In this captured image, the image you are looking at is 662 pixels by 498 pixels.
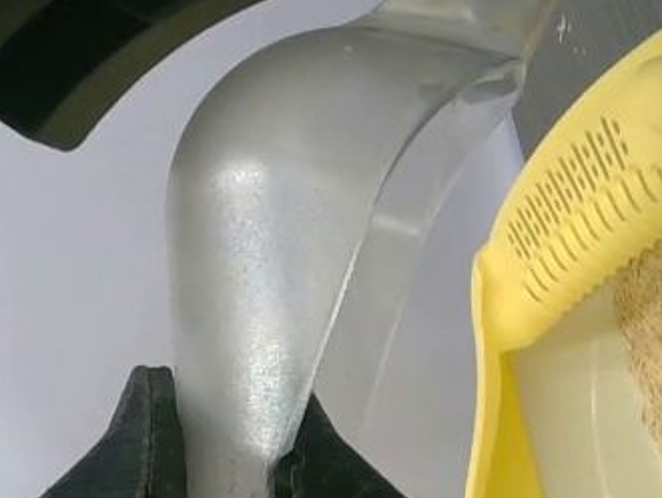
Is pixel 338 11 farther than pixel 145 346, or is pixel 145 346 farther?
pixel 338 11

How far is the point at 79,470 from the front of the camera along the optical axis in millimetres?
87

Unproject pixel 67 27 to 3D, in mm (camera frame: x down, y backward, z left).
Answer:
(-41, -145, 49)

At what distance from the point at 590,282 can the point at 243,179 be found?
33.7cm

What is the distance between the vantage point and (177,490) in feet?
0.277

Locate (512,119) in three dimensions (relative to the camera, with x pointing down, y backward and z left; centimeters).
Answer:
(-10.2, -65.2, -14.3)

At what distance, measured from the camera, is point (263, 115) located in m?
0.113

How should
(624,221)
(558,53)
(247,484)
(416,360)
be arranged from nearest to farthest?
(247,484) → (624,221) → (558,53) → (416,360)

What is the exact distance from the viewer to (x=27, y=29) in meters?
0.142

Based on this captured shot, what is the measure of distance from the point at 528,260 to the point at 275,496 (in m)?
0.377

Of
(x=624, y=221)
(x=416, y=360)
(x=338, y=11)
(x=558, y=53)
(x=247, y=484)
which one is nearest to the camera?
(x=247, y=484)

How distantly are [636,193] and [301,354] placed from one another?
0.281 metres

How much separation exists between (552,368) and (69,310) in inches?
13.54

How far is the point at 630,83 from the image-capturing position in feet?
1.089

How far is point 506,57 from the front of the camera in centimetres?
13.5

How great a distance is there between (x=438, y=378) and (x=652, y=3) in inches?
11.53

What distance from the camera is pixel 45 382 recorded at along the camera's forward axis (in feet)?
1.820

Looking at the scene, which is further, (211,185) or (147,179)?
(147,179)

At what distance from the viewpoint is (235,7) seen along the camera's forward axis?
0.152 meters

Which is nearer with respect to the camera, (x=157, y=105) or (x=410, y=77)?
(x=410, y=77)

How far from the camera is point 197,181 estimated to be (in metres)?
0.114

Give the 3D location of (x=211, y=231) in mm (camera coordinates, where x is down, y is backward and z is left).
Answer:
(-2, -111, 17)

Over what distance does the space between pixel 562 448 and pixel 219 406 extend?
0.429 metres
